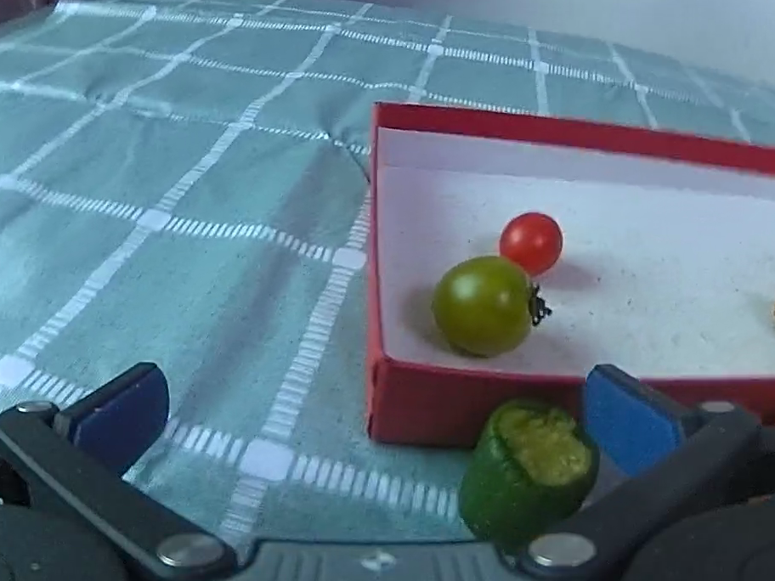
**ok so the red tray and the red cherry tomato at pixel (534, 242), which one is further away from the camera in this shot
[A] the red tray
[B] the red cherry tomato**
[A] the red tray

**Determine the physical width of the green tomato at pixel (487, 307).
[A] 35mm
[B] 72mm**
[A] 35mm

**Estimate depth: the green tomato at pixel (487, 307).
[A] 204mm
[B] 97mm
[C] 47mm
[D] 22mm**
[A] 204mm

